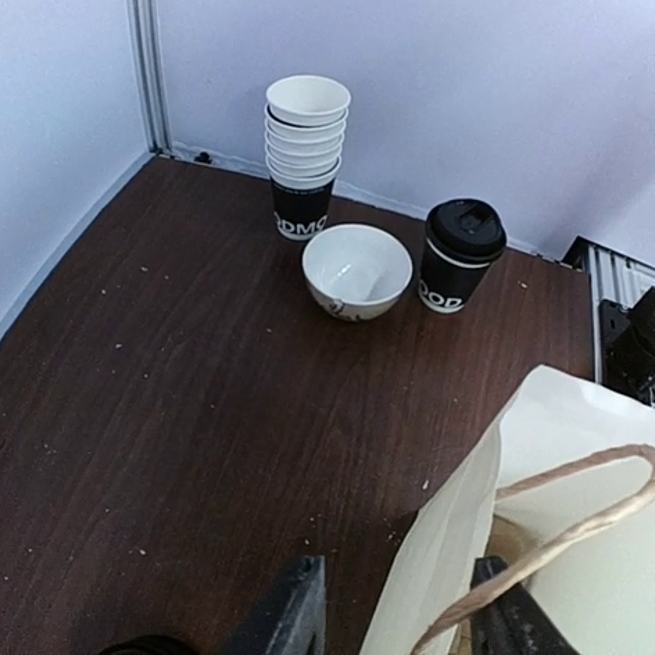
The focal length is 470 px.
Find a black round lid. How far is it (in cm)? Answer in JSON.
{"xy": [466, 225], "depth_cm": 47.2}
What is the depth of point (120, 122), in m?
0.566
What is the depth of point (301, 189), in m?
0.505
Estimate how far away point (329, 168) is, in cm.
50.1
